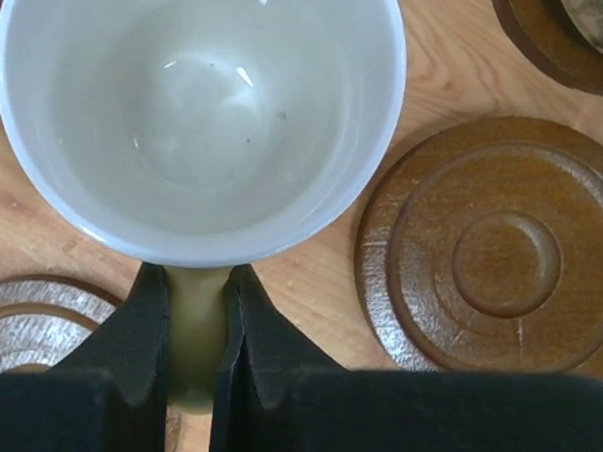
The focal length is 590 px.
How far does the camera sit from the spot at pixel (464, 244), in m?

Looks like 0.229 meters.

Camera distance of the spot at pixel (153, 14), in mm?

Around 133 millimeters.

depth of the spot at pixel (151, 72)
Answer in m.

0.141 meters or so.

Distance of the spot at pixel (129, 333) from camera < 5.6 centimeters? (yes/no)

no

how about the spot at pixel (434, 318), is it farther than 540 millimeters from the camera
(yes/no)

no

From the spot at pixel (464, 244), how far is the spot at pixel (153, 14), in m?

Just about 0.146 meters.

